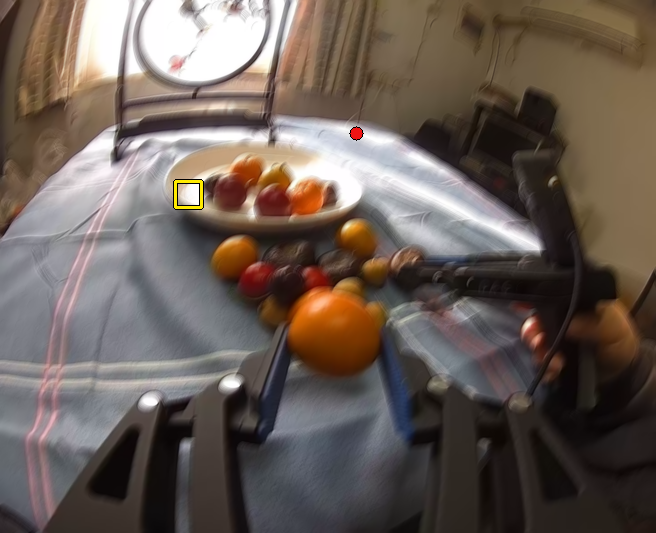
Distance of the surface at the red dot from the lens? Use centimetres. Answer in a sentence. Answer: The estimated depth of the surface at the red dot from the camera is 79.6 centimetres.
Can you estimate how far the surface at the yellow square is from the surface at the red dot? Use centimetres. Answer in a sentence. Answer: The surface at the yellow square lies at a distance from the surface at the red dot of about 64.9 centimetres.
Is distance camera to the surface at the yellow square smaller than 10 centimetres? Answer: no
